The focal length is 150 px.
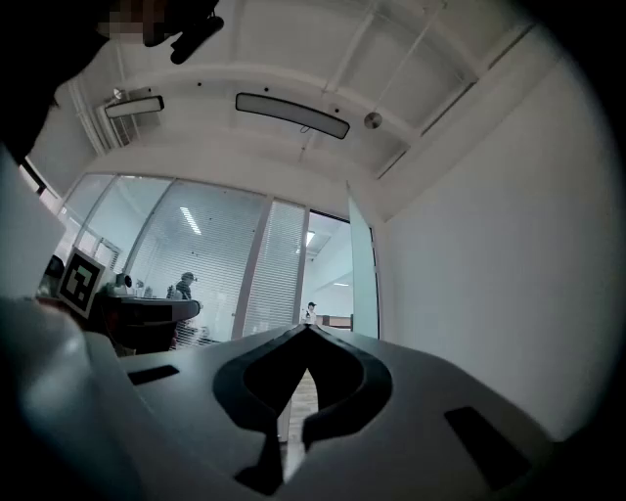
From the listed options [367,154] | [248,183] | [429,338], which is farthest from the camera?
[367,154]

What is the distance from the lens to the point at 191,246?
3.606ft

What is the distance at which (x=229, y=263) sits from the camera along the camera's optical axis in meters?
1.168

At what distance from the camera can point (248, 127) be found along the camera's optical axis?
73.96 inches

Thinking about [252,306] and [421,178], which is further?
[421,178]

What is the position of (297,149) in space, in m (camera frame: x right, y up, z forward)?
(-0.229, 1.645, 2.105)

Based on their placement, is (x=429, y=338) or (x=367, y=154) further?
(x=367, y=154)

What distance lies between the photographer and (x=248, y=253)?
4.113ft

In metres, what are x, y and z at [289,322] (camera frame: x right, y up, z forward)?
(-0.192, -0.598, 1.157)

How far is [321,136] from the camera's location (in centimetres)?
202.3

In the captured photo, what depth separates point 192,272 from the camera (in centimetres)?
102.9

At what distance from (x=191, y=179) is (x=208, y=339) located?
1.675m

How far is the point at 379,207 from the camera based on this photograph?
84.53 inches

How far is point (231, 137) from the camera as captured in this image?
5.898 feet

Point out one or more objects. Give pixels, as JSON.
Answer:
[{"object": "glass door", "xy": [364, 278]}]

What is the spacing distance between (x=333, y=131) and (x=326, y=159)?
1017mm

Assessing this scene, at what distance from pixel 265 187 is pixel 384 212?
5.839ft

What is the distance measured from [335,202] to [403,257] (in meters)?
1.087
